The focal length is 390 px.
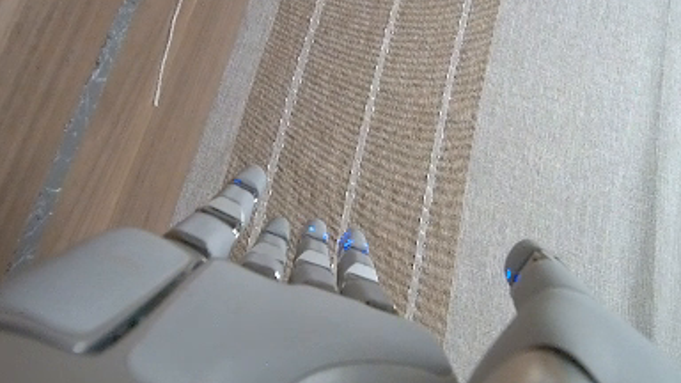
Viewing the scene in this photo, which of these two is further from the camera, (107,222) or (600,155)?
(600,155)

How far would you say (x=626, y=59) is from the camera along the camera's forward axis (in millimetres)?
648

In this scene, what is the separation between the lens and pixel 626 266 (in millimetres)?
570

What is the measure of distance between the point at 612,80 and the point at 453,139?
0.311m

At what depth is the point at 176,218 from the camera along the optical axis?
0.462 m

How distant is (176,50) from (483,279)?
437 mm

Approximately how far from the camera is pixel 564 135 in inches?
23.38

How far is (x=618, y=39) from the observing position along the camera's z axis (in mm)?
653

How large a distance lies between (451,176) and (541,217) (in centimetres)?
14.5

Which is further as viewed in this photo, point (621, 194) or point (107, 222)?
point (621, 194)

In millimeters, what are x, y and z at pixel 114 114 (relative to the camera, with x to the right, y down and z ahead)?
(-150, -47, 264)

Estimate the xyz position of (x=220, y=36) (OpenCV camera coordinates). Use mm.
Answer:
(-137, -165, 454)

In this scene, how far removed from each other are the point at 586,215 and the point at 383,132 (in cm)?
32.3

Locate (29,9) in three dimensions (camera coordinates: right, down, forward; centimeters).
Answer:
(-13.1, -7.1, 16.7)

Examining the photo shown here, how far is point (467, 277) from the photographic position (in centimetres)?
51.7

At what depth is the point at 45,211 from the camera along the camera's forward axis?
221mm

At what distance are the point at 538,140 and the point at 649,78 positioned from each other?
0.255 meters

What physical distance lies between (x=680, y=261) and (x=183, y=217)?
0.716m

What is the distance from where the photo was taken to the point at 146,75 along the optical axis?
0.294 m

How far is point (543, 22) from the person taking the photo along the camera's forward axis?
0.630m

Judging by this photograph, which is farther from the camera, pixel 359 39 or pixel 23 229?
pixel 359 39

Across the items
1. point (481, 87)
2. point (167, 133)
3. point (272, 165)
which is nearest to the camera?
point (167, 133)

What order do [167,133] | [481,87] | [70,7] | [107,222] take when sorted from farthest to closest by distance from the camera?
[481,87] > [167,133] > [107,222] > [70,7]
